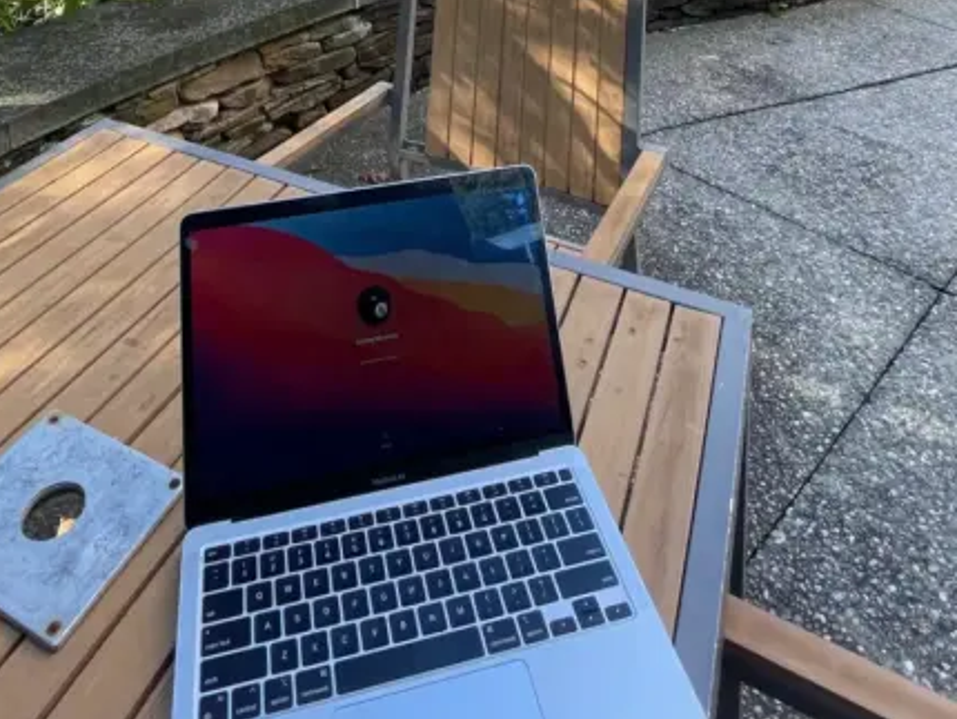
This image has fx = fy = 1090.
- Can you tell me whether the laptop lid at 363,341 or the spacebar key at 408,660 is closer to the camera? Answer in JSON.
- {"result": "spacebar key"}
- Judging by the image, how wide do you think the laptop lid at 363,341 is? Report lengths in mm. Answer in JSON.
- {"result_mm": 289}
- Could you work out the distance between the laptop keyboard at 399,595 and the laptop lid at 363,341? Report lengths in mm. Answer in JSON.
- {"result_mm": 187}
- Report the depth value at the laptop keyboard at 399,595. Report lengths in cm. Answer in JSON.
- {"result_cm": 73.3}
